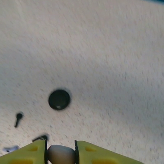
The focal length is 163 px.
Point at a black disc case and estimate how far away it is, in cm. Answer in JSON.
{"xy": [59, 99], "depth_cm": 34.9}
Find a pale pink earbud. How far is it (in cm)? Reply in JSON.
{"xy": [60, 158], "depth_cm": 8.3}
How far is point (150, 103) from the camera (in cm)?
33.3
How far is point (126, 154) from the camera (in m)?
0.298
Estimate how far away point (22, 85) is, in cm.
40.2
